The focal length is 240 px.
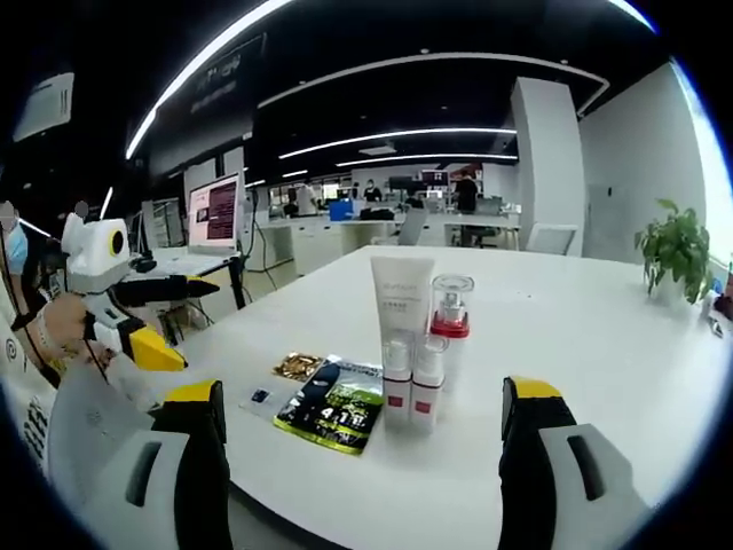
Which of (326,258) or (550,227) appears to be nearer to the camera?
(550,227)

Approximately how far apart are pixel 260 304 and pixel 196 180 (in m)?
4.41

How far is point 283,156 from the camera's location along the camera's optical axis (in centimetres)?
489.3

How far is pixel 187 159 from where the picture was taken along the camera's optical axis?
53.1 centimetres

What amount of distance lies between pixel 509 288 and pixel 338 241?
231.8 cm

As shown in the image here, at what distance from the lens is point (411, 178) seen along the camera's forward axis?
473.0 centimetres

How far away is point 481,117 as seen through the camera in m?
3.31

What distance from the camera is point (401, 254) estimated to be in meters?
1.03

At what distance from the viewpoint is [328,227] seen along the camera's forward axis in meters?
2.78

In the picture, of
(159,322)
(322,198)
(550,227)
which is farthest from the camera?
(322,198)

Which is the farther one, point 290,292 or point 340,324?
point 290,292

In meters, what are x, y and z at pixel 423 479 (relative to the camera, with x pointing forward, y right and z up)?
(0.163, 0.057, -0.193)

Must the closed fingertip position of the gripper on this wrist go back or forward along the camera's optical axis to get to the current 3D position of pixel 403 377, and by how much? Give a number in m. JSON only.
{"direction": "forward", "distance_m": 0.079}

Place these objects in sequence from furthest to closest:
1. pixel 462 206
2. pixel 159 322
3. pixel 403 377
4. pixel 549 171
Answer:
pixel 462 206 > pixel 549 171 > pixel 159 322 > pixel 403 377

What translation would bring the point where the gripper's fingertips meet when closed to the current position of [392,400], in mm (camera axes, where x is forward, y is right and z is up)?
(89, 17, -69)

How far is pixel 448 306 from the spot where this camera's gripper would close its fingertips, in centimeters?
10.9

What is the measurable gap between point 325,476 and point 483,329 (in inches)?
14.46

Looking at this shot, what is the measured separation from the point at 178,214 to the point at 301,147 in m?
3.08

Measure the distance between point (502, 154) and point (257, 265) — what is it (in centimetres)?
537.7

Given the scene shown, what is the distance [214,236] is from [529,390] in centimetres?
80.6

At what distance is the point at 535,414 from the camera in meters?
0.06

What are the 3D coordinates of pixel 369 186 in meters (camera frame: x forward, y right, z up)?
(4.979, 0.129, 1.926)

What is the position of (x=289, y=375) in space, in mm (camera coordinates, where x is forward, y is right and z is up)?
(335, -113, -152)

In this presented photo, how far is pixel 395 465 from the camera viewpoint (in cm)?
18.4

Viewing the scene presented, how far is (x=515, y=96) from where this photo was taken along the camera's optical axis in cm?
193.0

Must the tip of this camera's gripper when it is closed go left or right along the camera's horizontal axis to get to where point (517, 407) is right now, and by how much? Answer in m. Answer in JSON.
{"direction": "right", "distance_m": 0.048}

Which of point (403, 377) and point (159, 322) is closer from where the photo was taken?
point (403, 377)
